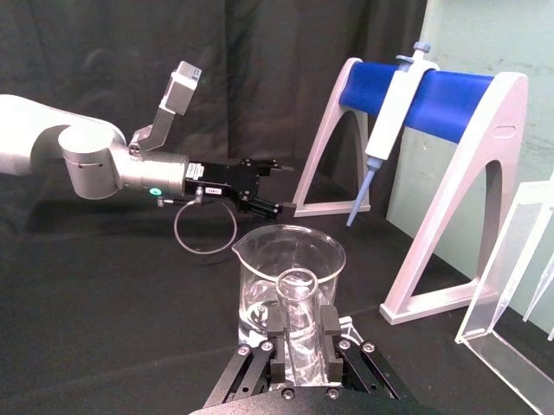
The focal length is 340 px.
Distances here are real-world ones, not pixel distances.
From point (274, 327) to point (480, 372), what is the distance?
312mm

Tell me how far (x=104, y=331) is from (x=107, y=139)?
0.22m

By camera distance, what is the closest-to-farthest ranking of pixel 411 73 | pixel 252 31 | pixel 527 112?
pixel 411 73
pixel 527 112
pixel 252 31

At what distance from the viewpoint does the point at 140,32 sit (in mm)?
714

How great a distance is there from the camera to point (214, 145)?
2.889 feet

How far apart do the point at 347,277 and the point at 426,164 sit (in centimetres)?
56.7

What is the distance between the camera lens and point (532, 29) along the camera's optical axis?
0.64 metres

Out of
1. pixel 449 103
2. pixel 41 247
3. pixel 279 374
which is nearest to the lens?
pixel 279 374

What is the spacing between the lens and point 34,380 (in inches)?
11.76

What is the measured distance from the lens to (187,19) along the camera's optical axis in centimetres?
73.1

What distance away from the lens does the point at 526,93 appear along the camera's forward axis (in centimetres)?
31.2

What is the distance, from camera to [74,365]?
0.31m

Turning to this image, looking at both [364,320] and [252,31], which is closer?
[364,320]

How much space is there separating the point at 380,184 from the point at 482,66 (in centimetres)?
37.6

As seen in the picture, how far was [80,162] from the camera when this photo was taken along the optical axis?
0.40 meters

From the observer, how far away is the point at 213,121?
850mm

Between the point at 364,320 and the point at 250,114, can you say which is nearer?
the point at 364,320

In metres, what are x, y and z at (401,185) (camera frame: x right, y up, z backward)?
(0.368, 0.067, -1.004)

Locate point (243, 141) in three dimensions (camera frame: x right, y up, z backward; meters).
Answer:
(-0.087, 0.178, -0.909)

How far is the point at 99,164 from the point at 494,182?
0.45 m

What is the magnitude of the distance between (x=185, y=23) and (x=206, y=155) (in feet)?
1.00

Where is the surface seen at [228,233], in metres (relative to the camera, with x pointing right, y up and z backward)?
(-0.076, -0.040, -0.548)

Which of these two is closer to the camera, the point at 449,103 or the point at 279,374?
the point at 279,374
